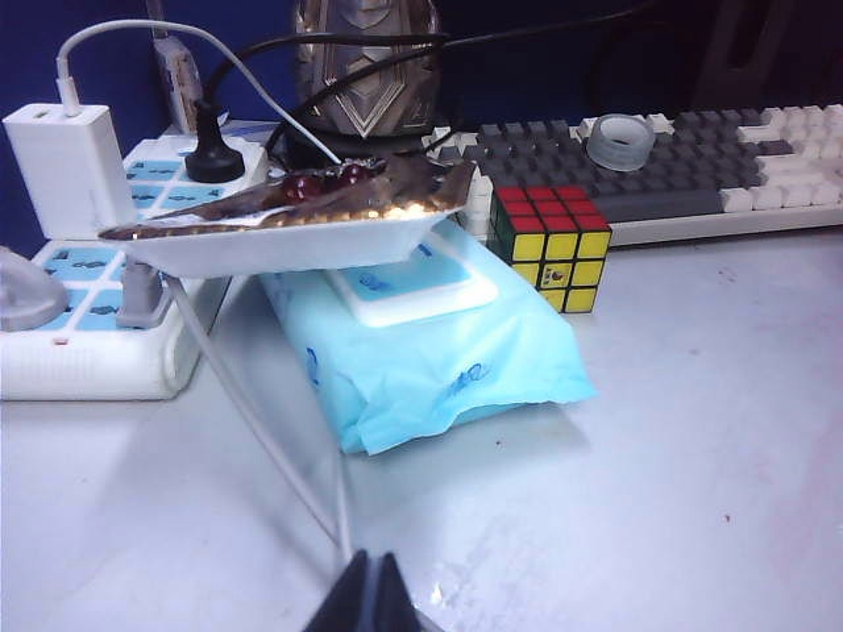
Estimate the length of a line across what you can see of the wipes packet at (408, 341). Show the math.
Physical size: about 11.3 cm
Opposite edges: (307, 372), (546, 301)
Size in the image = sqrt((546 - 307)^2 + (372 - 301)^2) = 249 px
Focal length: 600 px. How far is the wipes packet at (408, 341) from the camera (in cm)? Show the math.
Depth = focal length * physical size / size in the image = 600 * 11.3 / 249 = 27.2 cm
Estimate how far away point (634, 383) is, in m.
0.31
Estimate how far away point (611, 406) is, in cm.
29.3
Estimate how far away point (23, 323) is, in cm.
27.8
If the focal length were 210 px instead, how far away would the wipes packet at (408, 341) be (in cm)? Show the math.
Depth = focal length * physical size / size in the image = 210 * 11.3 / 249 = 9.5 cm
